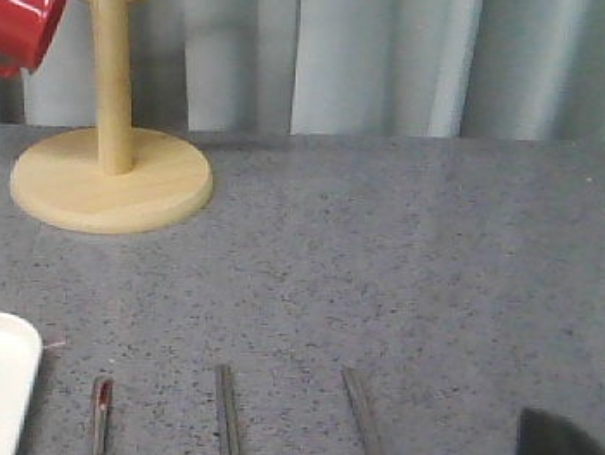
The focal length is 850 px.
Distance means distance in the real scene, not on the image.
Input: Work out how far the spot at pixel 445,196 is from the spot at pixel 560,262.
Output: It comes to 4.1 in.
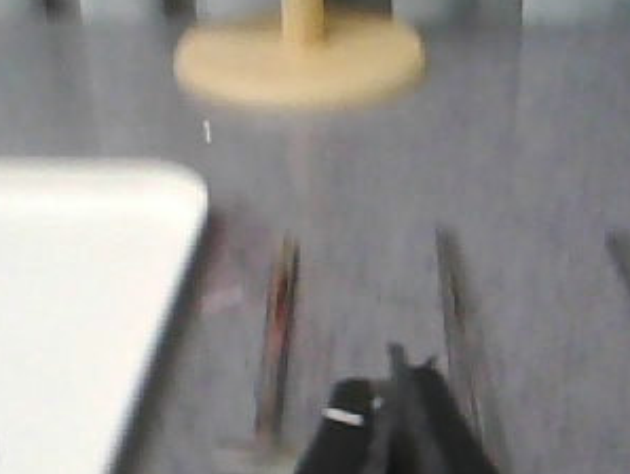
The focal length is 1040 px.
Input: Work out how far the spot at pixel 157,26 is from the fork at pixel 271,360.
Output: It comes to 16.2 in.
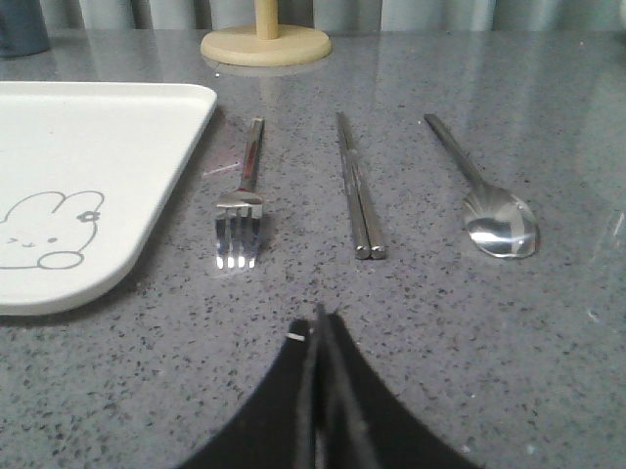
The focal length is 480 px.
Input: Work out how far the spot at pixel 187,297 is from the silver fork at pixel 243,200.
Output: It comes to 2.1 in.
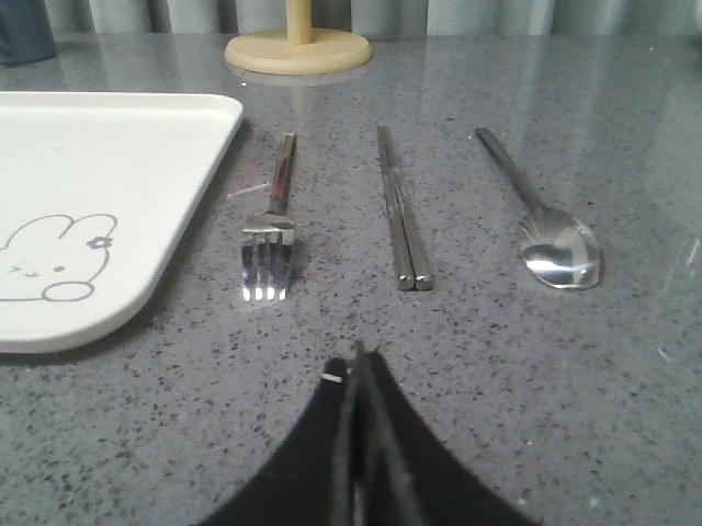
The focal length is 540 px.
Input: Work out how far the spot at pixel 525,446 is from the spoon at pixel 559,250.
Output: It comes to 4.3 in.
